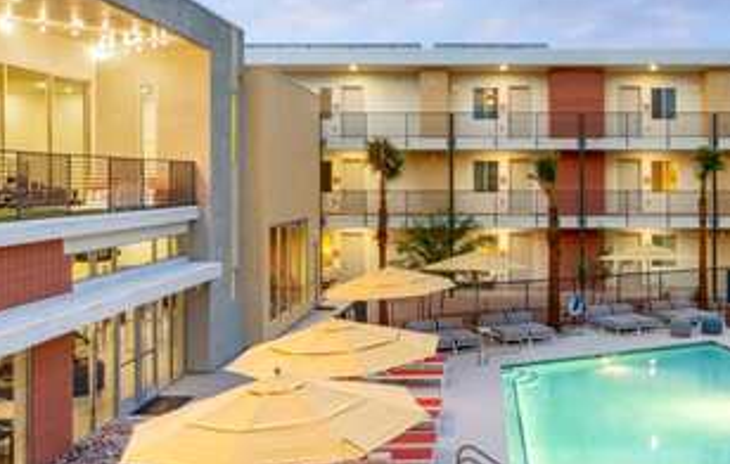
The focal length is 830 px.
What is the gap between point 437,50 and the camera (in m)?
33.1

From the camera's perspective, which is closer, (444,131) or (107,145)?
(107,145)

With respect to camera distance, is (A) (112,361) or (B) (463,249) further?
(B) (463,249)

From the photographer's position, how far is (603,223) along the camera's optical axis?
3264cm

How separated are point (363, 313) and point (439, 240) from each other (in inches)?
144

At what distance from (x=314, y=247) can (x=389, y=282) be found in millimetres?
10477

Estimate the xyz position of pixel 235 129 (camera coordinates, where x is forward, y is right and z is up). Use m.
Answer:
(20.77, -3.32, 2.64)

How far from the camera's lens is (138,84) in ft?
63.6

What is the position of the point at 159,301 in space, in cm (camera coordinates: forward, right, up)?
(1799, -452, -152)

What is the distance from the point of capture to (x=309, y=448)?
24.5ft

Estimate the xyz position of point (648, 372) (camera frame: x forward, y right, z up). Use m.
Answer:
(22.17, 7.23, -3.57)

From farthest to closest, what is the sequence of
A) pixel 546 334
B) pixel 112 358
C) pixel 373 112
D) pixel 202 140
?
1. pixel 373 112
2. pixel 546 334
3. pixel 202 140
4. pixel 112 358

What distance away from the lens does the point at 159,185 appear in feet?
59.8

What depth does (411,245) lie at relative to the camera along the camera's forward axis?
1099 inches

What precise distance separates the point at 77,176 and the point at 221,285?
4292 millimetres

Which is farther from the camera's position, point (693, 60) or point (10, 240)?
point (693, 60)

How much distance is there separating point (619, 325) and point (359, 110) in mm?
13739

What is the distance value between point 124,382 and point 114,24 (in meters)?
7.19

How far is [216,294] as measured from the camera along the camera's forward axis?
774 inches

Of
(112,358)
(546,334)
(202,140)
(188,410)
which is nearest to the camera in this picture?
(188,410)

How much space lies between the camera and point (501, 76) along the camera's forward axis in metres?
33.9

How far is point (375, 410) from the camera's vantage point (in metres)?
8.65

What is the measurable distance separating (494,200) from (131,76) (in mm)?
18101
